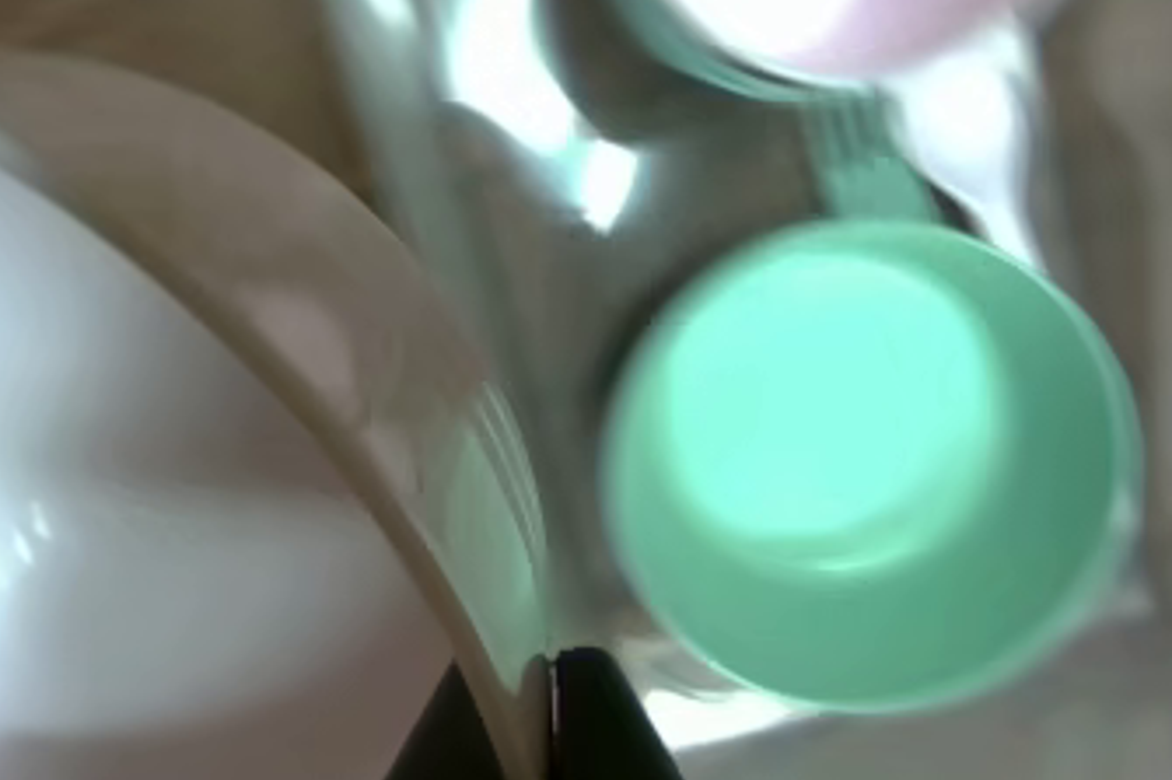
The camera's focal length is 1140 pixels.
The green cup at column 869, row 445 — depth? 30.5 centimeters
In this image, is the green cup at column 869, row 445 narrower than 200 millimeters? yes
